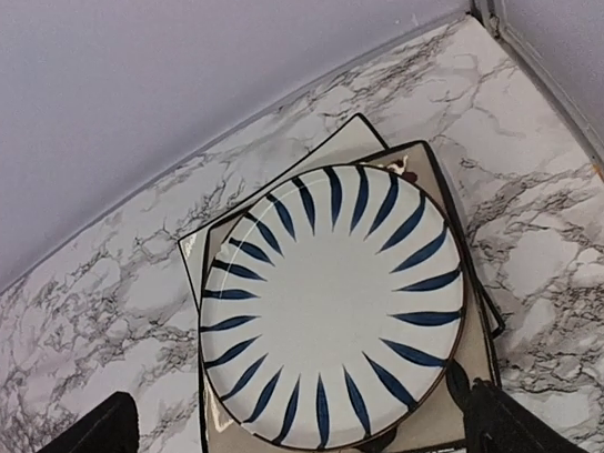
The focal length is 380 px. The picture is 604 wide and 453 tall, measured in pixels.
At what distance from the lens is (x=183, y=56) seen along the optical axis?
0.36 meters

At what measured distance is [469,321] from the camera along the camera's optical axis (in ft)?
0.66

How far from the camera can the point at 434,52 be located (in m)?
0.34

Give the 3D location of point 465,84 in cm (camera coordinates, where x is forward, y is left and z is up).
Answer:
(30.9, -14.9, 12.8)

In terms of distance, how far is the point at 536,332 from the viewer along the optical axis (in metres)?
0.21

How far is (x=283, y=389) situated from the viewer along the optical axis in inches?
9.52

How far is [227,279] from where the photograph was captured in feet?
0.99

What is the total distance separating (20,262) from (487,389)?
2.578 feet

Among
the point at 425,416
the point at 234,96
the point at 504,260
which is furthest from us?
the point at 234,96

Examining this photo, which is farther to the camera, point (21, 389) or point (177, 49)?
point (21, 389)

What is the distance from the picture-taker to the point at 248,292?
290 mm

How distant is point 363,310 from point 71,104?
38.4cm

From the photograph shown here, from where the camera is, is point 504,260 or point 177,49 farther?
point 177,49

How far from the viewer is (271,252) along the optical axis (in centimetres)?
29.7

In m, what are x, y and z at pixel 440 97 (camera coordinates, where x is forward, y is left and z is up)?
(0.318, -0.125, 0.117)

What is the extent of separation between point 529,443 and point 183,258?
33.7 cm

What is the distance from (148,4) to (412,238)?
314 mm

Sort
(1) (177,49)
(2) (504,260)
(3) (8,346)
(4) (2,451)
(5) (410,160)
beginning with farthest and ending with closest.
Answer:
1. (3) (8,346)
2. (4) (2,451)
3. (1) (177,49)
4. (5) (410,160)
5. (2) (504,260)

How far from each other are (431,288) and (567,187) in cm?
13.7

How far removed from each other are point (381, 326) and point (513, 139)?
0.600ft

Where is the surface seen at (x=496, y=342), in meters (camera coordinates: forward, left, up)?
(0.223, -0.129, -0.077)

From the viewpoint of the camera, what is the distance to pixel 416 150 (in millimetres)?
270
